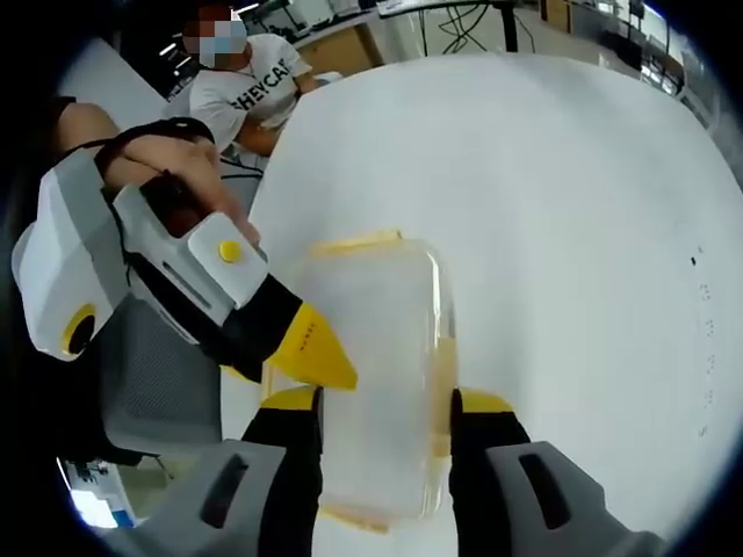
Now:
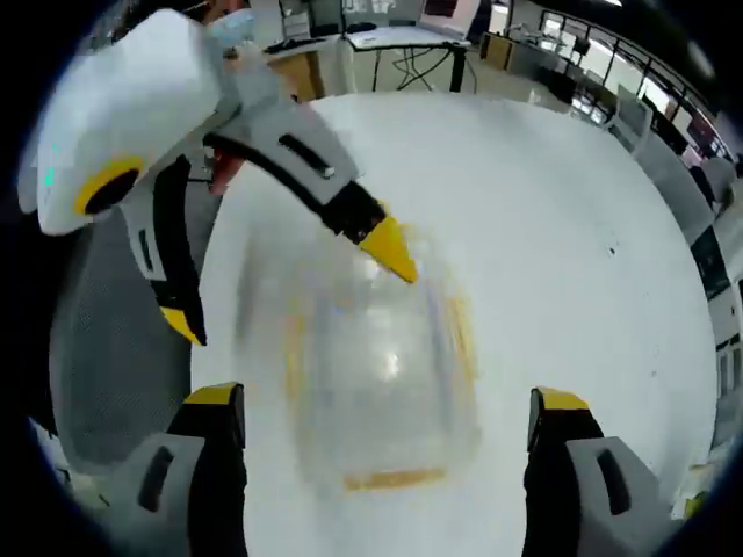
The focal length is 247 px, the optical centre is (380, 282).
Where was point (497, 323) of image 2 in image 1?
[531, 360]
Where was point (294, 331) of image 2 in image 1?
hidden
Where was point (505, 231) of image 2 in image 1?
[565, 232]
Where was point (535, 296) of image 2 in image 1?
[590, 327]
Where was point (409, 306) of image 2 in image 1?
[425, 328]
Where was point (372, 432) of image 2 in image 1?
[364, 452]
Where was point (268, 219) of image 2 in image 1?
[297, 216]
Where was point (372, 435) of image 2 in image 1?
[364, 455]
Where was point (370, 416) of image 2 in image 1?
[366, 437]
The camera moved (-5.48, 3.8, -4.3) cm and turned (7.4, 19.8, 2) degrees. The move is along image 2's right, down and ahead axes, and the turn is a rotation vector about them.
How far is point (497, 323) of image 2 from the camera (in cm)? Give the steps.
In image 1: (531, 360)
Lens distortion: too large to triangulate
Depth ≈ 21.8 cm
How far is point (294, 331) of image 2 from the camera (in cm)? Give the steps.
In image 1: hidden, so can't triangulate
Depth ≈ 22.1 cm
